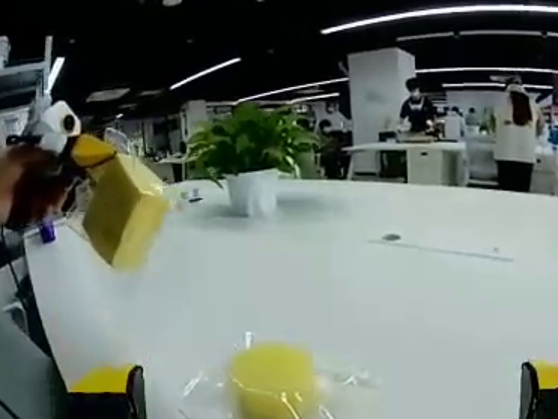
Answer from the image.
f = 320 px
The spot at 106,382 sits 3.4 inches from the camera.
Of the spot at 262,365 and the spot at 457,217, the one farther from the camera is the spot at 457,217.
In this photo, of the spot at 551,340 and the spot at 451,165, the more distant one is the spot at 451,165.
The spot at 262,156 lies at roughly 33.5 inches from the camera.
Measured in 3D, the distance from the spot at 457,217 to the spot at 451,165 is 105.9 inches.
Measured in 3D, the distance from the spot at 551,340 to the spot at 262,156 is 30.1 inches.
